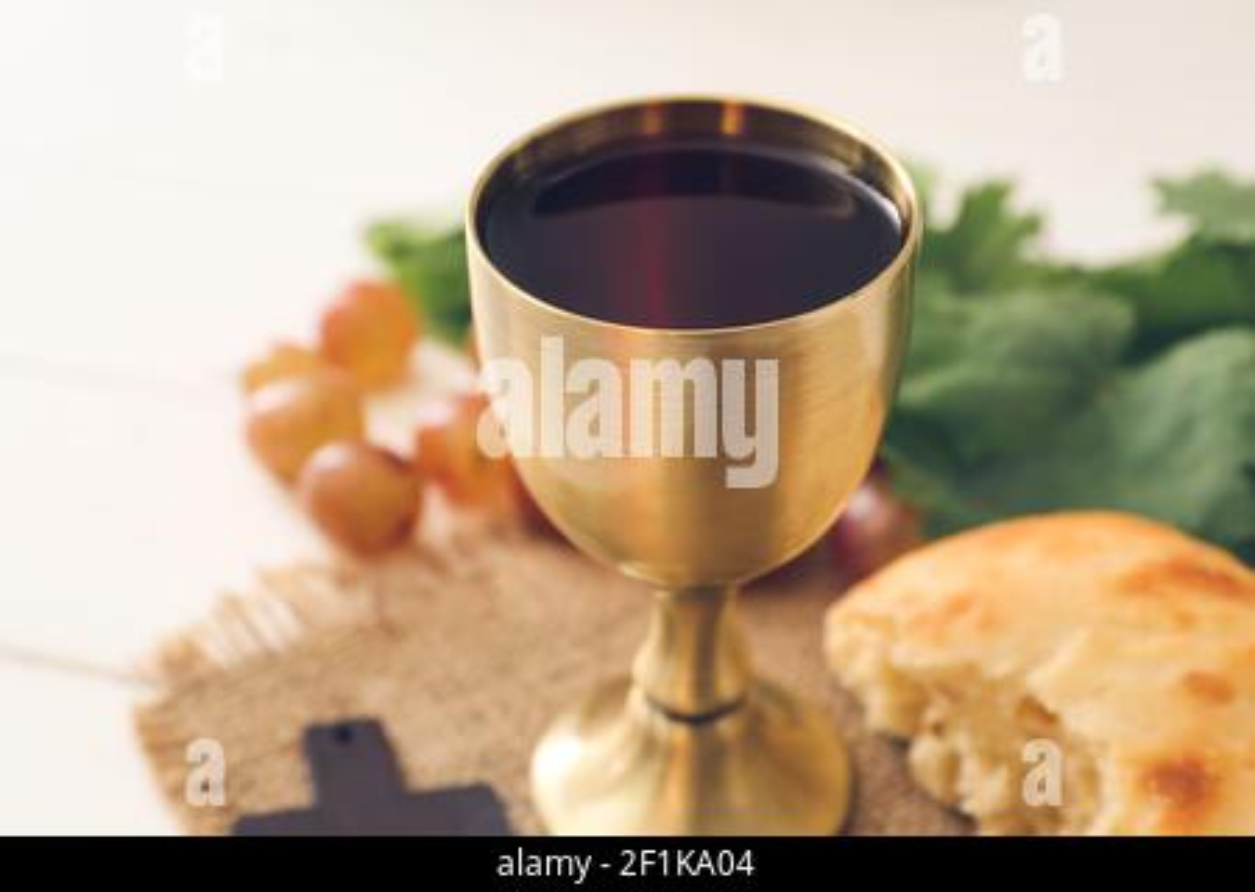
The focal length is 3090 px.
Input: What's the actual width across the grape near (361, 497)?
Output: The grape near (361, 497): about 0.8in.
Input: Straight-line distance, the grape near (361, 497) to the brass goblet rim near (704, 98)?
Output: 5.1in or so.
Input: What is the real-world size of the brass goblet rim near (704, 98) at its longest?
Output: It comes to about 2.9in.
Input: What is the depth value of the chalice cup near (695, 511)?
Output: 20.4in or so.
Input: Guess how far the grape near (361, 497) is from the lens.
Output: Maybe 24.7in.
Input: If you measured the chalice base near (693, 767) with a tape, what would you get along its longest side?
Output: around 2.3in
